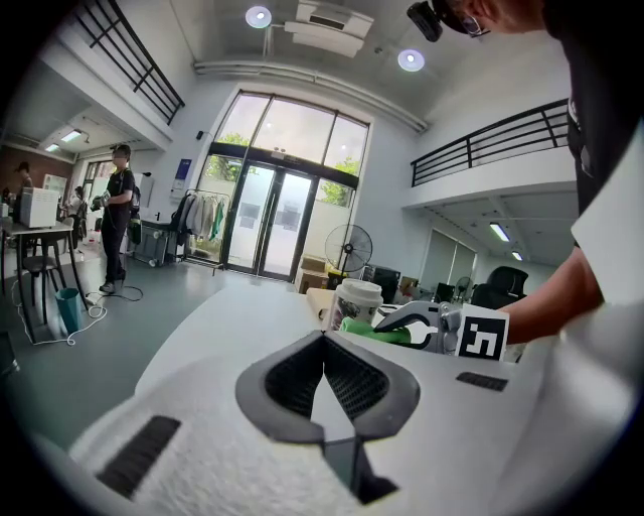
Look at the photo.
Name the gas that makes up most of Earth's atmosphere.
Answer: Nitrogen
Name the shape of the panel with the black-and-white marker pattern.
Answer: Square
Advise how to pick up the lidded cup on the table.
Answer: Grip its sides gently and keep it upright
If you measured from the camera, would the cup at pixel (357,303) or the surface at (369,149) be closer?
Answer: The cup at pixel (357,303)
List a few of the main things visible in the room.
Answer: Glass doors, fan, clothes rack, table, cup, people
